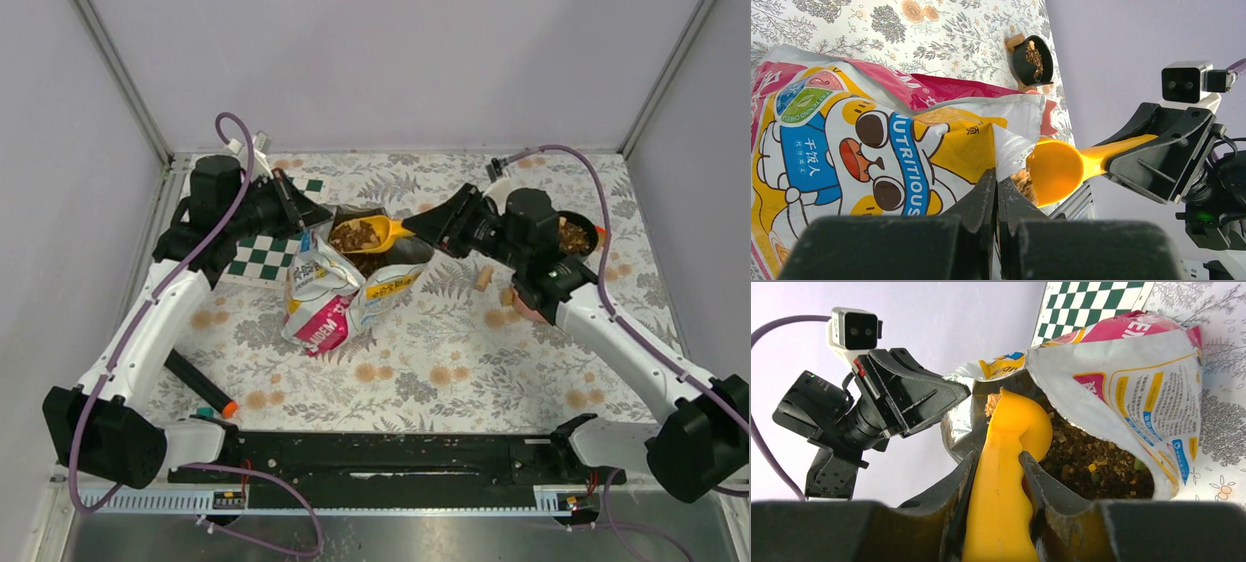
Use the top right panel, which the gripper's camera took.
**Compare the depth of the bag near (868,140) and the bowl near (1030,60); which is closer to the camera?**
Pretty sure it's the bag.

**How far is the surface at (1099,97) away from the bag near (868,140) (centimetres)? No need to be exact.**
roughly 77 cm

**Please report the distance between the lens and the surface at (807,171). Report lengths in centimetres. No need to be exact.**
I'd estimate 18 cm.

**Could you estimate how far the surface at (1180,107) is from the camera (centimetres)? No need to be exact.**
Depth: 28 cm.

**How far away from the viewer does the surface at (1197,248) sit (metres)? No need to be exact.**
Around 0.74 m.

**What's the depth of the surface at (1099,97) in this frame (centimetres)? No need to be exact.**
It's 80 cm away.

